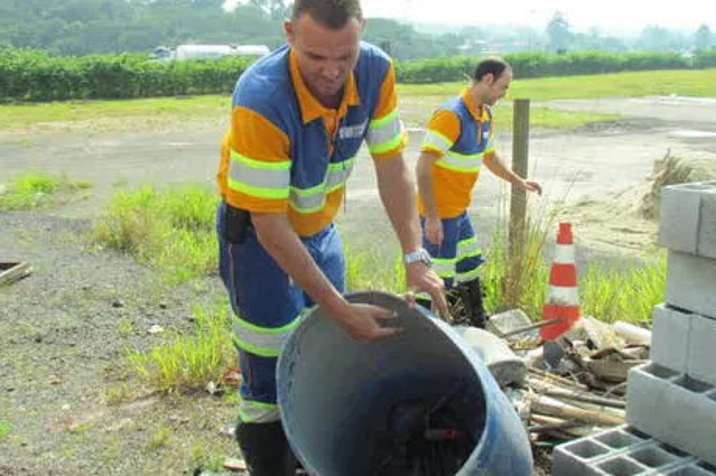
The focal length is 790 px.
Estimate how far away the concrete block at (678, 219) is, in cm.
270.5
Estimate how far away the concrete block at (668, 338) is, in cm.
279.5
